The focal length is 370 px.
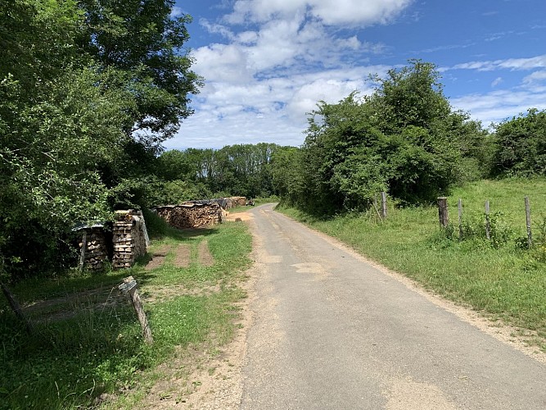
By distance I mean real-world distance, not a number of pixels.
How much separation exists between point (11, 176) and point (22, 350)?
2.41 metres

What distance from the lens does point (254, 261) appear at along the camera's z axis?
39.7 feet

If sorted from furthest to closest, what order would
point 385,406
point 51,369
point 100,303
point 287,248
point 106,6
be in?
point 106,6 → point 287,248 → point 100,303 → point 51,369 → point 385,406

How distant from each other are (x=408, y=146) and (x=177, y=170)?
13531 mm

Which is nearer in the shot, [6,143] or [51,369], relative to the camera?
[51,369]

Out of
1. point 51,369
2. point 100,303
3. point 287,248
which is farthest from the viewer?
point 287,248

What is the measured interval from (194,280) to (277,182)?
147ft

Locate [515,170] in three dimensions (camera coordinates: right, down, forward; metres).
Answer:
(19.29, -2.70, 29.17)

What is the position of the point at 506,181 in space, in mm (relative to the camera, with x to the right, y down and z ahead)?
(17947, -1795, 28188)

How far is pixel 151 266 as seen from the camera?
12.1m

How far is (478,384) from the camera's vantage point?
3.79 metres

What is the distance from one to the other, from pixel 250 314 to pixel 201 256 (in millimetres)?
7417

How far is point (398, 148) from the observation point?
69.1 ft

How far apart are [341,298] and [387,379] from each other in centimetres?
315

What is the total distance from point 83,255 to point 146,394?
321 inches

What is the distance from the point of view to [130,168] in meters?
18.2

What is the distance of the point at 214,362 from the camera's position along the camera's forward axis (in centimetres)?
482

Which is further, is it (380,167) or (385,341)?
(380,167)

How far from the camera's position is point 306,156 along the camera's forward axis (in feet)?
86.8

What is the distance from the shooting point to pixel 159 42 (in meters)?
19.8

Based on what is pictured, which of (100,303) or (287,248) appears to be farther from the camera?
(287,248)

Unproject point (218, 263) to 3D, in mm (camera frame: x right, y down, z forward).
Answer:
(-1758, 1904, 11922)

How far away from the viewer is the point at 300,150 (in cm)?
3145
